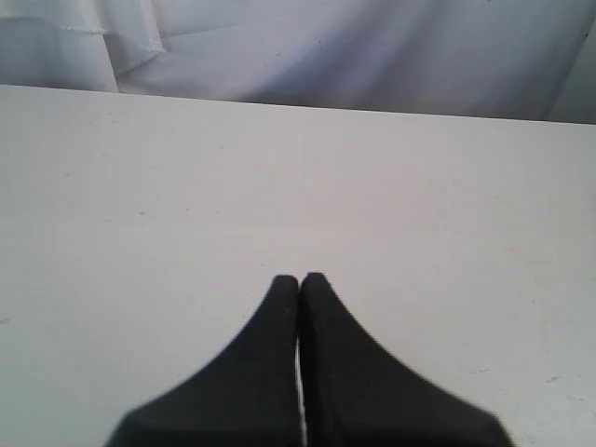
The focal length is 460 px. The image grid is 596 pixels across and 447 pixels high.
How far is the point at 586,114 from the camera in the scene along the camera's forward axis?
0.85 m

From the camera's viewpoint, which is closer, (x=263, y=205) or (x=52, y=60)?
(x=263, y=205)

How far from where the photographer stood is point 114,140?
56.4 cm

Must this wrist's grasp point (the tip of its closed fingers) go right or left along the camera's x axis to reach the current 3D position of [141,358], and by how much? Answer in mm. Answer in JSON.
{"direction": "left", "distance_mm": 106}

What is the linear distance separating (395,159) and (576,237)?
206mm

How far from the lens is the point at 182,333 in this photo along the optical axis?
32.7 cm

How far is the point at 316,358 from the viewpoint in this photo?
7.9 cm

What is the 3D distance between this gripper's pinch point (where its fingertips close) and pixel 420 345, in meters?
0.24

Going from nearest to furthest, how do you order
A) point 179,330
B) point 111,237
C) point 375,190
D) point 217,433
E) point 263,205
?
point 217,433 < point 179,330 < point 111,237 < point 263,205 < point 375,190

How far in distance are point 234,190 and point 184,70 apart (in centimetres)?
44.8

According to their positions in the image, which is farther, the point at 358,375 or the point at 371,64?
the point at 371,64

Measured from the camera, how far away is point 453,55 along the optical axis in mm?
826

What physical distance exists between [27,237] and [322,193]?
0.918ft

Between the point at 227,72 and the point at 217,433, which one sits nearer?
the point at 217,433

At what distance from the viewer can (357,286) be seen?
374mm

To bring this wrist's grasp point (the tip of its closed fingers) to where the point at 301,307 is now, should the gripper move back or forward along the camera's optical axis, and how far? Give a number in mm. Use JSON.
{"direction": "back", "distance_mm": 22}

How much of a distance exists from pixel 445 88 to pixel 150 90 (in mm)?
554

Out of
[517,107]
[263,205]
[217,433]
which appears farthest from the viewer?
[517,107]

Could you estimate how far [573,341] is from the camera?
13.41 inches

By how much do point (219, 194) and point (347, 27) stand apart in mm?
461

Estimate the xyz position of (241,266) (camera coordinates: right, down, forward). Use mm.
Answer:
(-46, 54, 387)

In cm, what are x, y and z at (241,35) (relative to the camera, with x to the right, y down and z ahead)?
(-9.5, -29.1, 80.3)

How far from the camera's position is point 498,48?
81.8 cm

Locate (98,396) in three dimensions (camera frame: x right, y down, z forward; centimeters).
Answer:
(-12.2, 11.9, 28.5)

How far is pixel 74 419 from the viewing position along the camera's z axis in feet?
0.90

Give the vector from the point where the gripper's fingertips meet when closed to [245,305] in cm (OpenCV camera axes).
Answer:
(-4.1, 4.7, 23.1)

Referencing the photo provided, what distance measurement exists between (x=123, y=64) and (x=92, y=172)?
0.42 meters
